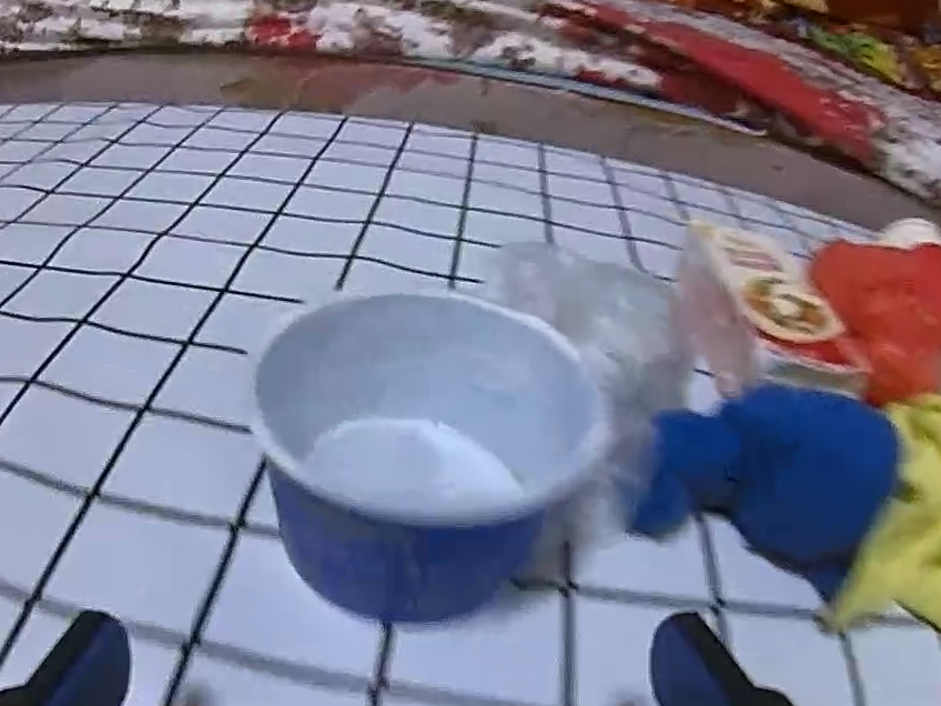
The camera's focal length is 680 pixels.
the blue paper cup real width (mm): 71
front-most of the blue paper cup, the blue cloth: blue cloth
